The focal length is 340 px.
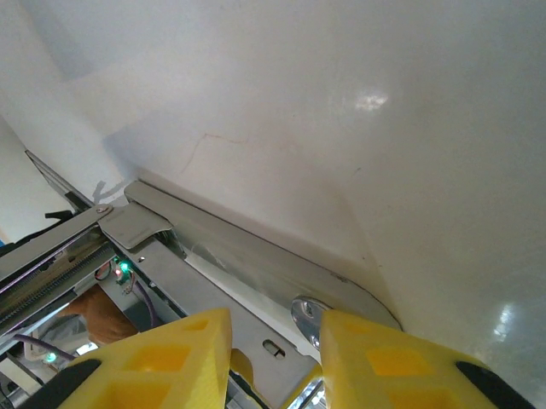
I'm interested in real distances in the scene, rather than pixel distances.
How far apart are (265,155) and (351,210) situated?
0.026m

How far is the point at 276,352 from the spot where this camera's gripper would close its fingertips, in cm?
0.9

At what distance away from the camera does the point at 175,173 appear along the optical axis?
13.8 centimetres

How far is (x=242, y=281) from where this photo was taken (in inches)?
5.15

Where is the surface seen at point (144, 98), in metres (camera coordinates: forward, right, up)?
(0.115, -0.044, 0.037)

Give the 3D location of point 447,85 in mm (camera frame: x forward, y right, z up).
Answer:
(44, 23, 16)

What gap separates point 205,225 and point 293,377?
0.068 metres

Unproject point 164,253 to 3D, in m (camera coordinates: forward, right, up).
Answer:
(0.143, -0.046, -0.021)

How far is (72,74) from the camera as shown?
156 mm

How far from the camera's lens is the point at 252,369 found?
9.2 cm

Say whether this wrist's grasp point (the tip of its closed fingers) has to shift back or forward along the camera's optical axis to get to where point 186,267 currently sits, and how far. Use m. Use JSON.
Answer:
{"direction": "forward", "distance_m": 0.041}

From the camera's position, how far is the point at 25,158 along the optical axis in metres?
0.606

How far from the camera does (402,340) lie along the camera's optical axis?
7.2 cm

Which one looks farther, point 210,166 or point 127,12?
point 210,166

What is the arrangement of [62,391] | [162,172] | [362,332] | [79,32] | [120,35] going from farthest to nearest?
1. [162,172]
2. [79,32]
3. [120,35]
4. [362,332]
5. [62,391]

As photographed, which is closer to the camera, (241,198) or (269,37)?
(269,37)

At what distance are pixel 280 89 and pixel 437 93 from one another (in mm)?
30

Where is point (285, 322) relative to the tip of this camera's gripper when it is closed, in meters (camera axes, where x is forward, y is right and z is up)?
(0.029, 0.004, -0.010)

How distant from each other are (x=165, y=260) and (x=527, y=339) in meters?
0.121

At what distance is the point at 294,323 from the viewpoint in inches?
4.59

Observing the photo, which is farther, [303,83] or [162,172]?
[162,172]

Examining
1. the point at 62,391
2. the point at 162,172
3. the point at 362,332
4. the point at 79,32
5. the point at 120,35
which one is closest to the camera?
the point at 62,391

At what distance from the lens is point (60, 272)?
0.159 metres

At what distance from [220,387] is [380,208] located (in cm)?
5.6

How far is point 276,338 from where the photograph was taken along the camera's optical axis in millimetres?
99

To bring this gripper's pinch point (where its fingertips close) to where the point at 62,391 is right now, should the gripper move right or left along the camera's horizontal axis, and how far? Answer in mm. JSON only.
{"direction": "left", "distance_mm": 35}
